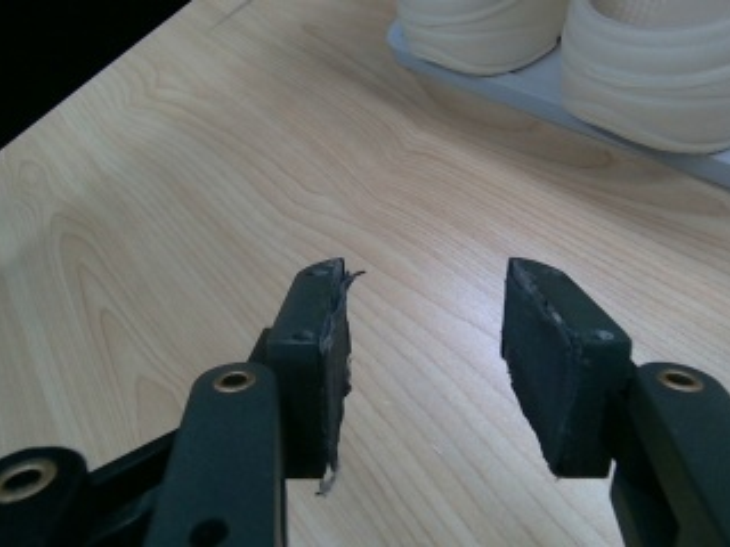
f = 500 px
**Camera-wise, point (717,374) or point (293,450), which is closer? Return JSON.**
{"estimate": "point (293,450)"}

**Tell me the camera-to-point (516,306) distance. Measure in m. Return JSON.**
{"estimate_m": 0.096}

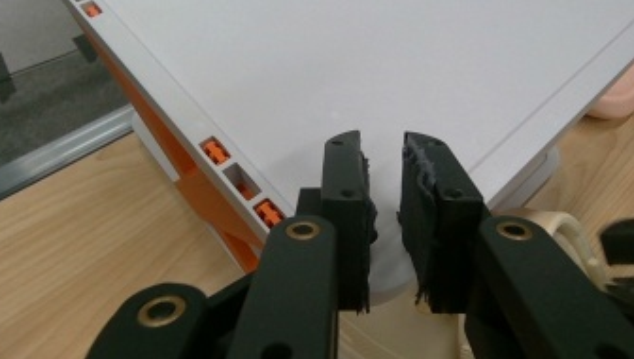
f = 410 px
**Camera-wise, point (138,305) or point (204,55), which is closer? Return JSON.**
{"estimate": "point (138,305)"}

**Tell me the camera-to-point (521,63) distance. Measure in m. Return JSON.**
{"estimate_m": 0.132}

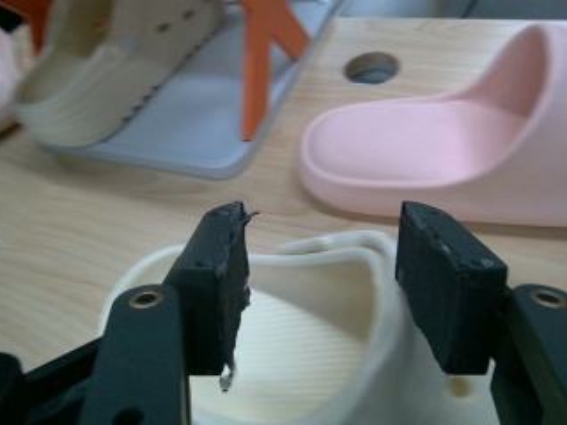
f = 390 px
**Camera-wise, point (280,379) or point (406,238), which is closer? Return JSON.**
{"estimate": "point (406,238)"}

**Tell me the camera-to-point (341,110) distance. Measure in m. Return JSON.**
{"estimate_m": 0.274}

